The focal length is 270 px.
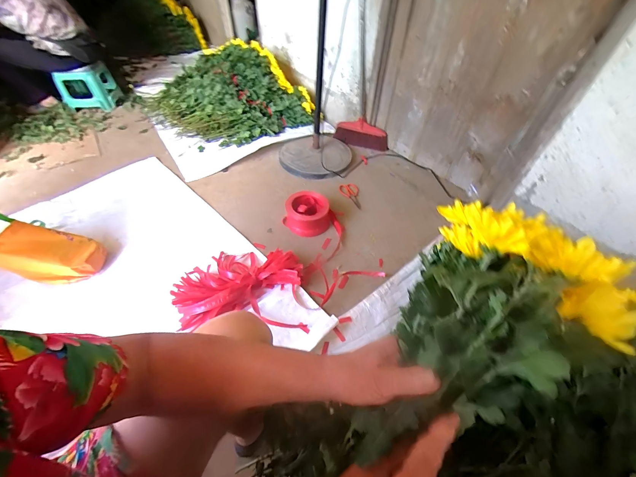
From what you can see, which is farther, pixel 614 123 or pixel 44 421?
pixel 614 123

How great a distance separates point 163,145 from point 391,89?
1.399m

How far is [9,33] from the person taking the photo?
1381mm

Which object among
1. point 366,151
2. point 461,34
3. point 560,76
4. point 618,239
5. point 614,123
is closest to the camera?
point 614,123

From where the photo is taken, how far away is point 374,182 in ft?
4.736

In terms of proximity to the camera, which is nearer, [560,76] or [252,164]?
[560,76]

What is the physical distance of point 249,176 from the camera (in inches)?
57.16

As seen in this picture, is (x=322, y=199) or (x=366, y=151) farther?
(x=366, y=151)

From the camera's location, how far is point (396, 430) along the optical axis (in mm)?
263

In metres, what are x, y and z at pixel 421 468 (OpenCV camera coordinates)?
(0.092, 0.204, 0.241)

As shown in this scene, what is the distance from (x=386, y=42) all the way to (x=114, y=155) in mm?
1629

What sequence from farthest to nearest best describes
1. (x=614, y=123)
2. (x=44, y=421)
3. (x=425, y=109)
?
(x=425, y=109), (x=614, y=123), (x=44, y=421)

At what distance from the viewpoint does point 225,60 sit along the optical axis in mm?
1709

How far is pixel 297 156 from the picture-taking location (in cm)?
152.8

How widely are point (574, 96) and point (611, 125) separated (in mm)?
145

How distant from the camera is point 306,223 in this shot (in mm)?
1149

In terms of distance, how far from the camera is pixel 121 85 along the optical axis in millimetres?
2027

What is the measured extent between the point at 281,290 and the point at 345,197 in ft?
2.026

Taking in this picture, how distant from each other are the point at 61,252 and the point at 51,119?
1.307m

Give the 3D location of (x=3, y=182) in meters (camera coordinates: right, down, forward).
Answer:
(-1.566, -0.280, 1.347)

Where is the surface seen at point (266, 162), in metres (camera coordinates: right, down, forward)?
(-0.293, -0.427, 1.528)

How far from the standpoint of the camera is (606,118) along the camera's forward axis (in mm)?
784

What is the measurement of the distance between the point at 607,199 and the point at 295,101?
1.571 m
